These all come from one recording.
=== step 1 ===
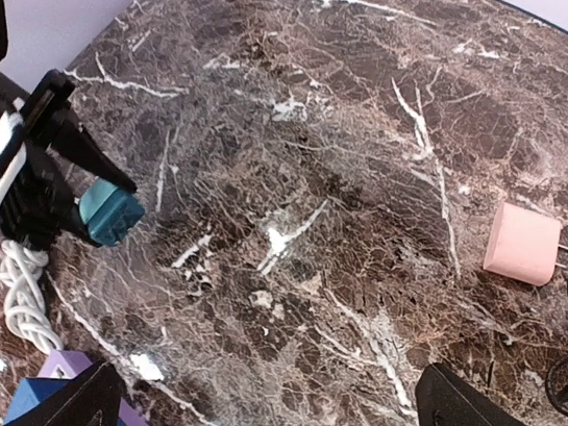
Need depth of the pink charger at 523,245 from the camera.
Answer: 18.1 cm
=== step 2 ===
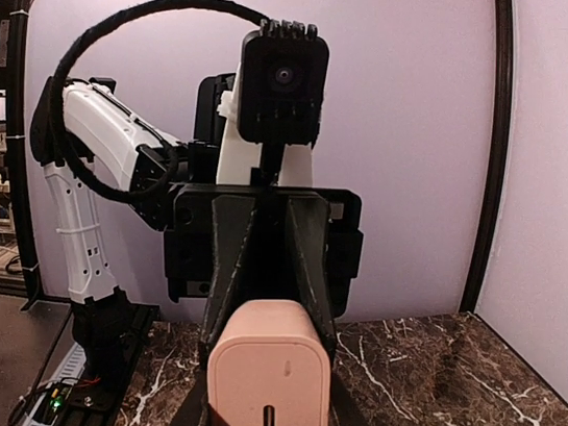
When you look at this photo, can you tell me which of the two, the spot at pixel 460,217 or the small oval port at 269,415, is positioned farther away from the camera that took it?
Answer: the spot at pixel 460,217
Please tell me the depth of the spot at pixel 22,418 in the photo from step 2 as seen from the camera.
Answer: 34.7 cm
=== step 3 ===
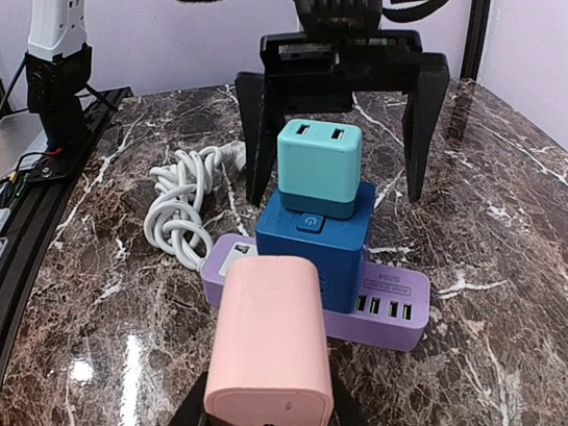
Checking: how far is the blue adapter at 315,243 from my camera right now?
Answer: 18.0 cm
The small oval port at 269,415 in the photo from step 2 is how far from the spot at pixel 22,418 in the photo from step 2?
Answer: 51.3 cm
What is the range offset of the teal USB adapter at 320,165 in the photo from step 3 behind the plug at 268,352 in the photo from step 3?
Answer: 9.9 cm
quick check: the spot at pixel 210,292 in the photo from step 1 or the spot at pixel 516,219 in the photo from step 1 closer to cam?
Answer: the spot at pixel 516,219 in the photo from step 1
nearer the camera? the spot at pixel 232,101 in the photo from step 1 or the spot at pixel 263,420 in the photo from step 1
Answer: the spot at pixel 263,420 in the photo from step 1
